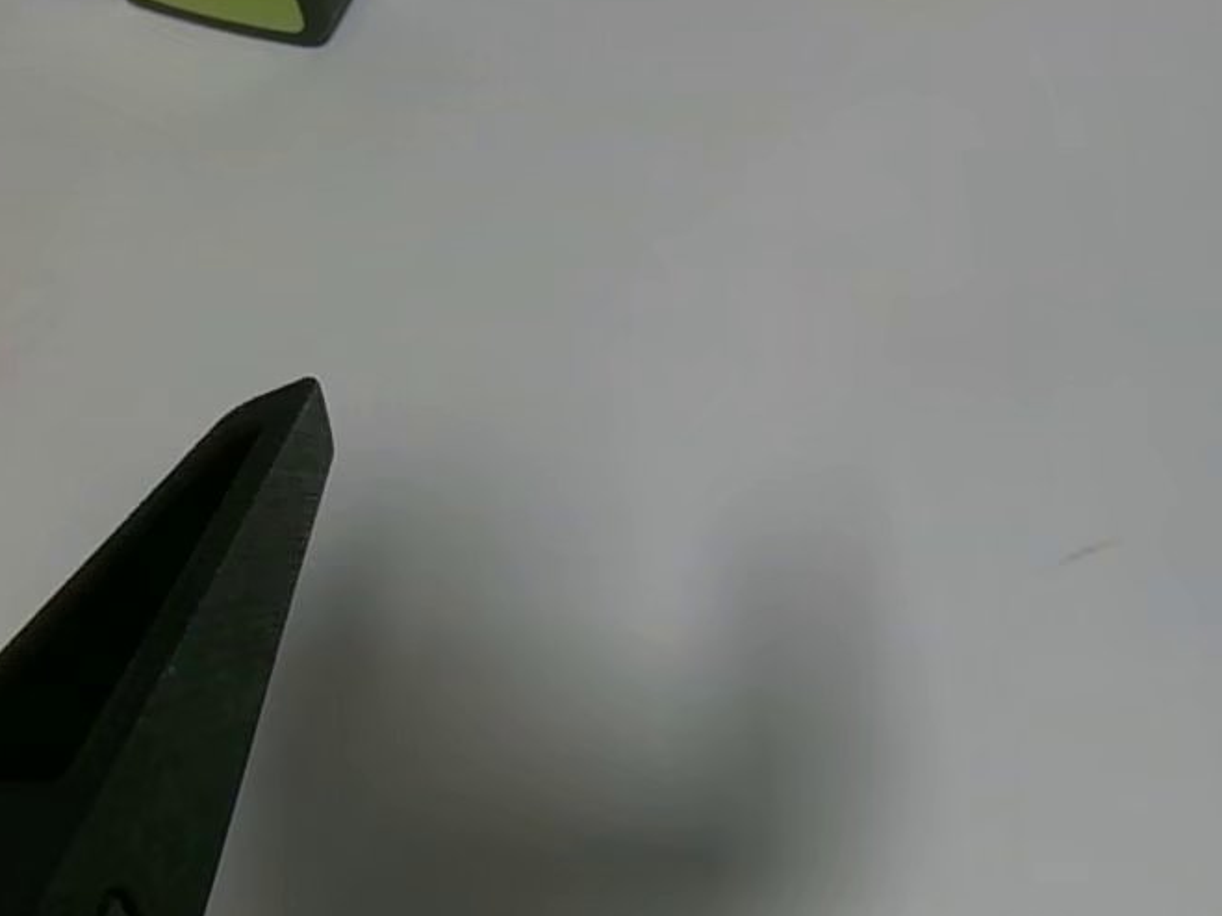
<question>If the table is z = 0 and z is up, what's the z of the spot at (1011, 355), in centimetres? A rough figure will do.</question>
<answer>0 centimetres</answer>
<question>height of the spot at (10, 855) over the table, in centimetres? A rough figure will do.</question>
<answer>18 centimetres</answer>
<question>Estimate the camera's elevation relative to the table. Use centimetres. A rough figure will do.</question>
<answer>25 centimetres</answer>
